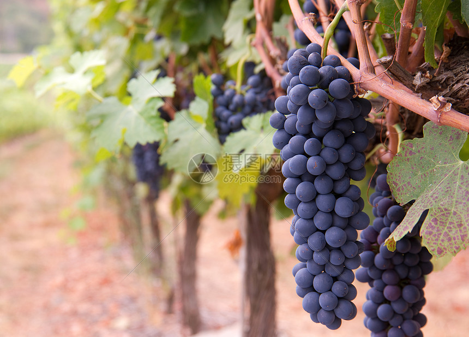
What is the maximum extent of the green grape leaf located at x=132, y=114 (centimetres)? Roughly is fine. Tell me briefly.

Around 11 cm, longest side.

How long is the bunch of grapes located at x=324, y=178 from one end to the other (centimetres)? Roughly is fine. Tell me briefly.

Roughly 21 cm.

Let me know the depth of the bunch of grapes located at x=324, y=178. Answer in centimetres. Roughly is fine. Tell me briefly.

Roughly 35 cm.

